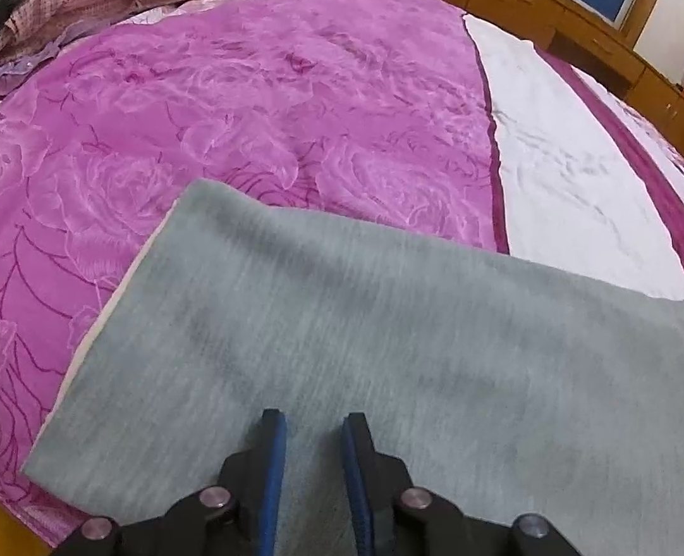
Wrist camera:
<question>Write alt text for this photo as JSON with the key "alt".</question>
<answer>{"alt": "A black and blue gripper over a grey cloth lying on a pink floral bedspread with white and dark pink stripes."}</answer>
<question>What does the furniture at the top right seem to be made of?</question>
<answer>It seems to be made of wood.</answer>
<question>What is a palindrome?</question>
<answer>A palindrome is a word or phrase that reads the same forwards and backwards, such as "level".</answer>
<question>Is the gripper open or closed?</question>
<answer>The gripper is open, with a gap between its two jaws.</answer>
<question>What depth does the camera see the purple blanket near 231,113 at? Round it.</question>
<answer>~23 centimeters.</answer>
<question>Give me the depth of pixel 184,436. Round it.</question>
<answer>~10 centimeters.</answer>
